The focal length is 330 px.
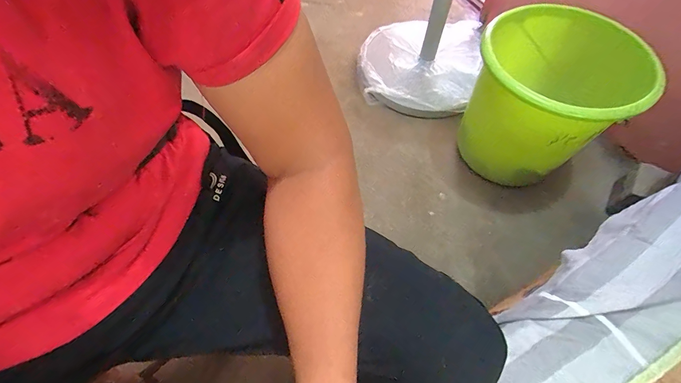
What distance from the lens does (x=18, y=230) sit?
207 millimetres

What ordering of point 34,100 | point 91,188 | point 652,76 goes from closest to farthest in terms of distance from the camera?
point 34,100, point 91,188, point 652,76

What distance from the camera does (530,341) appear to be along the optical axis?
380 millimetres

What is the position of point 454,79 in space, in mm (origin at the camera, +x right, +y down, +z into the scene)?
(347, -341, 1013)

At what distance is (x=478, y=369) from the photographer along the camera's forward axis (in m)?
0.306

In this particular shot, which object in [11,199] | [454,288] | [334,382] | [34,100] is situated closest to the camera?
[34,100]

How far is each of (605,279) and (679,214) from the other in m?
0.155

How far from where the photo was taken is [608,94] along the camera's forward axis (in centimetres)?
79.1

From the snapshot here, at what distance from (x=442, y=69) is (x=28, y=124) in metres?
1.030

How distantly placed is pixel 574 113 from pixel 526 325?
0.449 meters

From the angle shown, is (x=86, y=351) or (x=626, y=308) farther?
(x=626, y=308)

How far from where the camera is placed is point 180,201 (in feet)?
1.098

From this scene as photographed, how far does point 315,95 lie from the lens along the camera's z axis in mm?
246

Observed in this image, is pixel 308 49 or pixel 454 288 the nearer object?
pixel 308 49

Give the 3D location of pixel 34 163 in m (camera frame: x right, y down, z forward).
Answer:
(-0.164, -0.015, 0.178)

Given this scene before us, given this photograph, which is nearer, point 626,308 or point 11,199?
point 11,199

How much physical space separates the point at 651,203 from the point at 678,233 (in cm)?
7.5

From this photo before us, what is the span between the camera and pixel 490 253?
80.9 centimetres

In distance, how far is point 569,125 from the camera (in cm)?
66.5

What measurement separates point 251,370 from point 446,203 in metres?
0.602

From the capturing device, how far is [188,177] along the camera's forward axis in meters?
0.347

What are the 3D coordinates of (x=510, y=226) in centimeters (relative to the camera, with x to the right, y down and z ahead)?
(43.5, 8.9, 85.0)

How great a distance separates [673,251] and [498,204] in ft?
1.499
